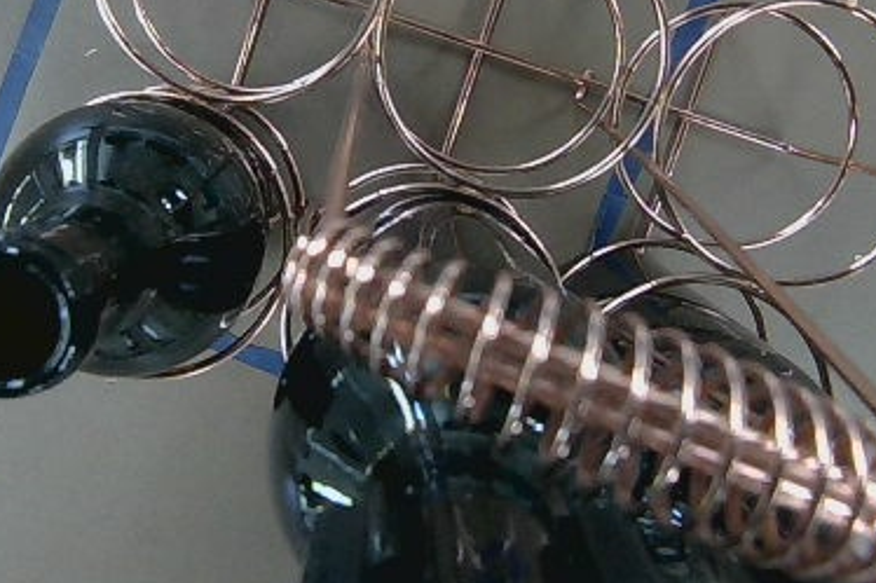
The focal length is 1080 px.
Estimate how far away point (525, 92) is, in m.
0.432
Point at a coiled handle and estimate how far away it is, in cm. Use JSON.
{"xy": [806, 490], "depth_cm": 12.0}
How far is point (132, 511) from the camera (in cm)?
45.3
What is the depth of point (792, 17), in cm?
42.7
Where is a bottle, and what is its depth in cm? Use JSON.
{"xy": [113, 263], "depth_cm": 21.0}
